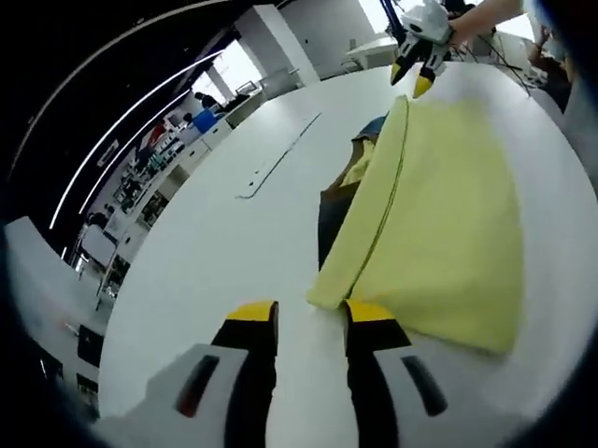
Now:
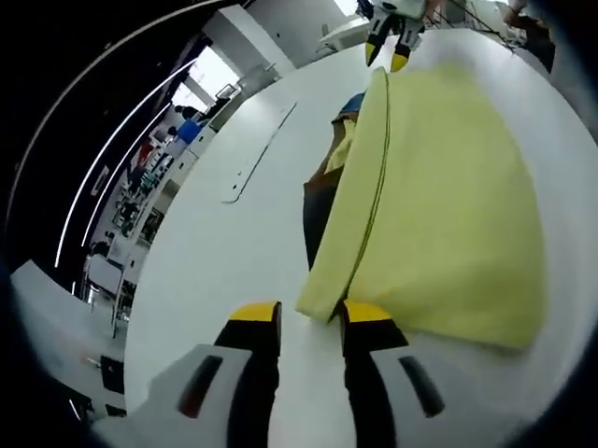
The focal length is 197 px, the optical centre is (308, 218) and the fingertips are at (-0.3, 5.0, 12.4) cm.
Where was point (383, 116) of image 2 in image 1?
[400, 143]
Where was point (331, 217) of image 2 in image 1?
[344, 225]
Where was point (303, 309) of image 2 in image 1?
[311, 301]
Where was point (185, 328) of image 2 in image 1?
[179, 314]
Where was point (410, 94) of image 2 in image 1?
[428, 126]
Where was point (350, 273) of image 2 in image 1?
[356, 275]
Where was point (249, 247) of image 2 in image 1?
[261, 243]
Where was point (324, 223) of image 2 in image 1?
[337, 229]
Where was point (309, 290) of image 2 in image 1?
[318, 286]
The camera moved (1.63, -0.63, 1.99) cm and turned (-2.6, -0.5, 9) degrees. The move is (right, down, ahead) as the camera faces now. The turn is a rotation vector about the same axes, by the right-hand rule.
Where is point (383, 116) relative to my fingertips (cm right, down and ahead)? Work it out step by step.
In image 1: (400, 143)
Lens distortion: too large to triangulate
Estimated depth: about 20.5 cm
Right of the camera: about 9.2 cm
Down from the camera: about -12.6 cm
From the fingertips = (right, down, depth) - fingertips = (9.2, -12.6, 20.5) - (-0.3, 5.0, 12.4) = (9.5, -17.6, 8.1) cm
Is that point where the fingertips would close? no
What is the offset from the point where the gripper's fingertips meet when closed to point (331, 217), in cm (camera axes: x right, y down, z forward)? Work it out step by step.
In image 1: (344, 225)
Lens distortion: small
With the camera's turn undone = (344, 225) rotated by (2.6, 0.5, -9) degrees = (346, 210)
Shift in x = 346 - 331 = 15 px
Pixels from centre = 346 - 308 = 38 px
Depth = (focal length * move right - pixels from centre * move ahead) / shift = (197 * 1.63 - 38 * 1.99) / 15 = (321.11 - 75.62) / 15 = 245.49 / 15 = 16.4 cm
Right of the camera = (x - centre x) * depth / focal length = (331 - 308) * 16.4 / 197 = 1.9 cm
Down from the camera = (y - centre y) * depth / focal length = (217 - 218) * 16.4 / 197 = -0.1 cm
From the fingertips = (right, down, depth) - fingertips = (1.9, -0.1, 16.4) - (-0.3, 5.0, 12.4) = (2.2, -5.1, 4.0) cm
Is that point where the fingertips would close? no
